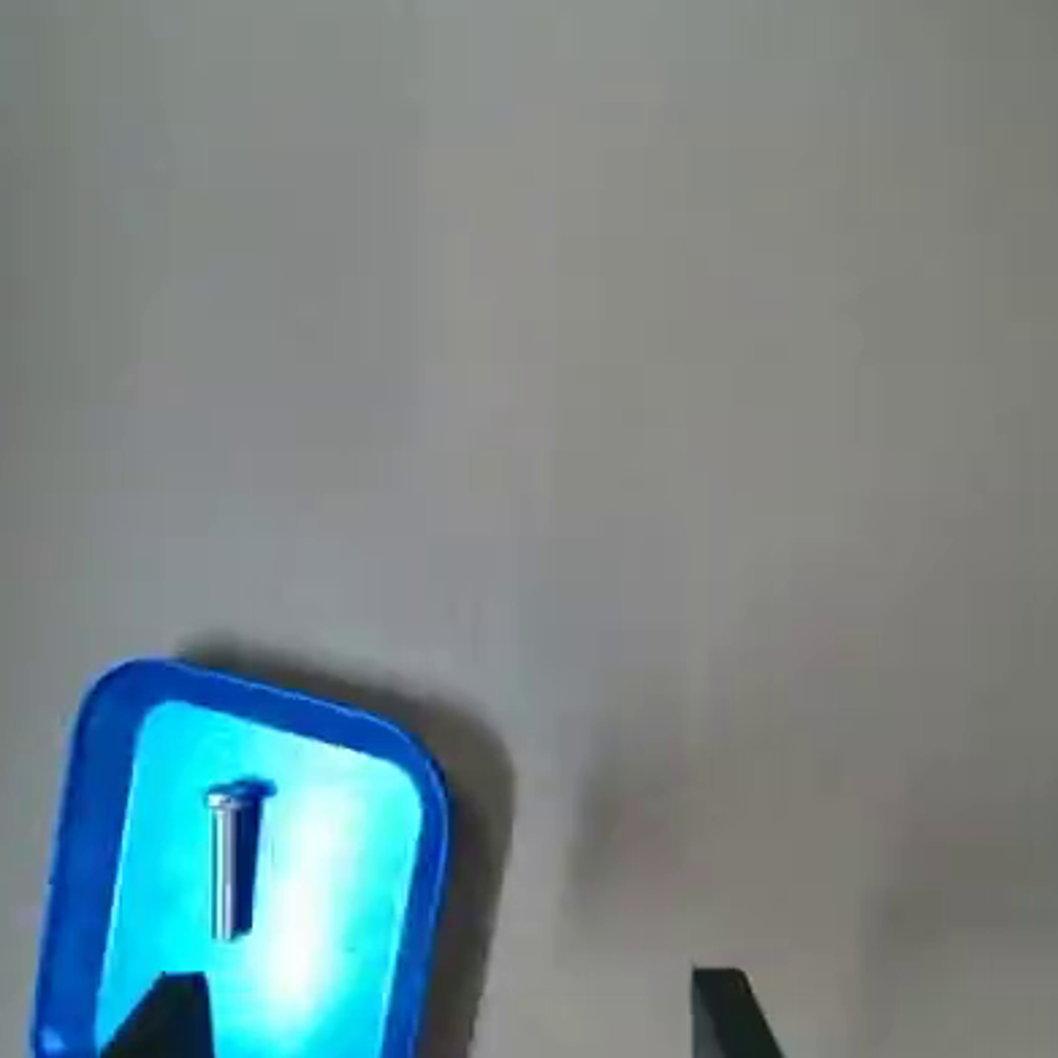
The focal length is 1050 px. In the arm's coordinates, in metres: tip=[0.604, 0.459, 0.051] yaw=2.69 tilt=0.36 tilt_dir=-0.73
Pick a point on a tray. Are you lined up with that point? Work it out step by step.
Tray: at (240, 939)
Spot straight below the gripper: (559, 908)
Gap right in the image ~ -0.070 m
Gap up in the image ~ -0.013 m
Image right, in the arm's axes = (cos(yaw), sin(yaw)) = (cos(2.69), sin(2.69)) = (-0.900, 0.436)
Image up, in the arm's axes = (-sin(yaw), cos(yaw)) = (-0.436, -0.900)
Move = gap right * image right + gap up * image up = -0.070 * (-0.900, 0.436) + (-0.013) * (-0.436, -0.900) = (0.069, -0.019) m
New position = tip + move = (0.604, 0.459) + (0.069, -0.019) = (0.673, 0.440) m
Distance to move = sqrt(0.069**2 + (-0.019)**2) = 0.072 m
Lined up (within 0.02 m)? 0.072 >= 0.02, so no
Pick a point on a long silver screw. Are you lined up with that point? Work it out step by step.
Long silver screw: at (223, 864)
Spot straight below the gripper: (559, 908)
Gap right in the image ~ -0.068 m
Gap up in the image ~ 0.006 m
Image right, in the arm's axes = (cos(yaw), sin(yaw)) = (cos(2.69), sin(2.69)) = (-0.900, 0.436)
Image up, in the arm's axes = (-sin(yaw), cos(yaw)) = (-0.436, -0.900)
Move = gap right * image right + gap up * image up = -0.068 * (-0.900, 0.436) + 0.006 * (-0.436, -0.900) = (0.059, -0.035) m
New position = tip + move = (0.604, 0.459) + (0.059, -0.035) = (0.663, 0.424) m
Distance to move = sqrt(0.059**2 + (-0.035)**2) = 0.069 m
Lined up (within 0.02 m)? 0.069 >= 0.02, so no
